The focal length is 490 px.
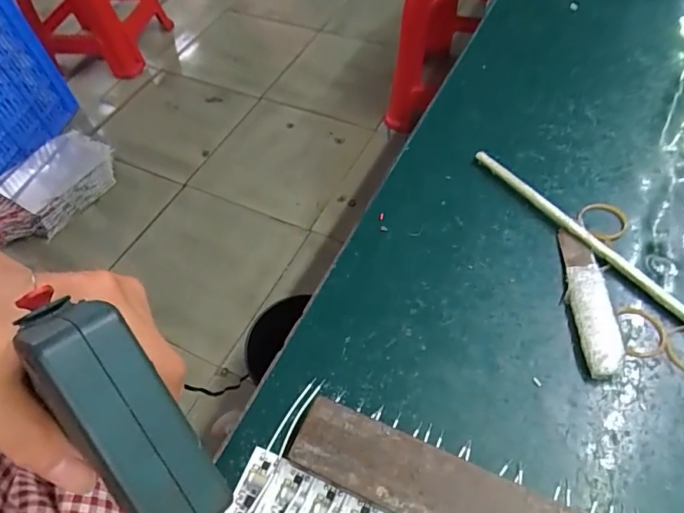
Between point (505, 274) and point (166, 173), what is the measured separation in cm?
119.7

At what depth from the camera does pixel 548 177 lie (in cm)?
33.7

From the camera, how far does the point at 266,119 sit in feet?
4.65

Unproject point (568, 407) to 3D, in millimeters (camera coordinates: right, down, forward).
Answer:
(118, 78, 252)

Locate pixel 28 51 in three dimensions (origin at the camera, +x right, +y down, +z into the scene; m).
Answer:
(-0.846, -0.552, 1.314)

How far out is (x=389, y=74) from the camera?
1297mm

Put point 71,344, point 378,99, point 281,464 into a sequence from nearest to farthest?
point 71,344, point 281,464, point 378,99

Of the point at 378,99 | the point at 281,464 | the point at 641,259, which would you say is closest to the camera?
the point at 281,464

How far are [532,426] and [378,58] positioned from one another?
49.70 inches

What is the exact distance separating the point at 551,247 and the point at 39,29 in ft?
5.55

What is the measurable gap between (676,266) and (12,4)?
1552mm

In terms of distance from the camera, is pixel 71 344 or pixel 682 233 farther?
pixel 682 233

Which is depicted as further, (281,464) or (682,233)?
(682,233)

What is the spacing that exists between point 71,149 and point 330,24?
2.659ft

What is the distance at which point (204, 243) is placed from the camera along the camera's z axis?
46.46 inches

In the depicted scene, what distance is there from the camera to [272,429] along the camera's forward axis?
25.7cm

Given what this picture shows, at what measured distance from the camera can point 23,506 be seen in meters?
0.32

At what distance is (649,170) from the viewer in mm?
331

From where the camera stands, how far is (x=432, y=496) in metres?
0.22

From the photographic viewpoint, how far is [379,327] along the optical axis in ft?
0.93

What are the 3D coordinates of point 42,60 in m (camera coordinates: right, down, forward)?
(-0.834, -0.547, 1.356)

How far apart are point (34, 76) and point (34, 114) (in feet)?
0.33

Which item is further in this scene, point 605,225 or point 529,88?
point 529,88
